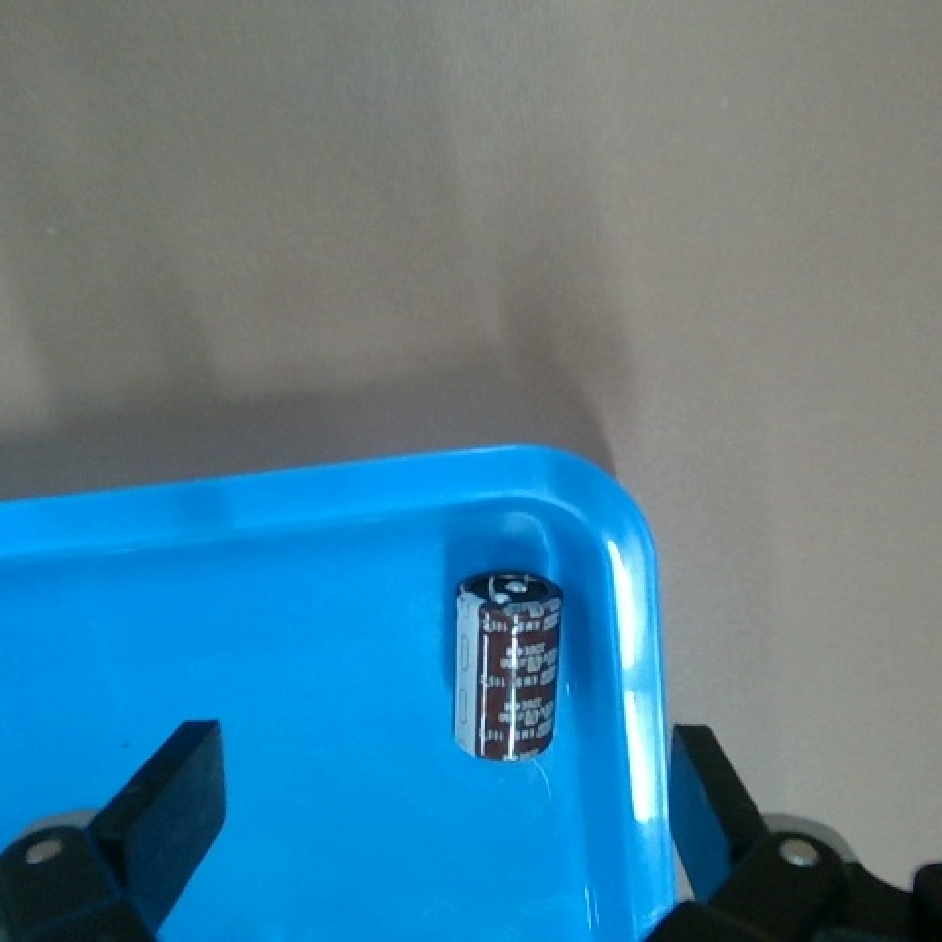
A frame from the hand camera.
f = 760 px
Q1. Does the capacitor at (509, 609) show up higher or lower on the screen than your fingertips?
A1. In the photo, the capacitor at (509, 609) appears higher than the fingertips.

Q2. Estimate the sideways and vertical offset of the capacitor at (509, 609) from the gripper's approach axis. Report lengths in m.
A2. Go 0.014 m to the right and 0.025 m up.

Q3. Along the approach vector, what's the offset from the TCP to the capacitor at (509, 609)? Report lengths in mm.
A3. The capacitor at (509, 609): 39 mm.

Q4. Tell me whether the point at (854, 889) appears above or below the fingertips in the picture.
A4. In the picture, the point at (854, 889) is below the fingertips.

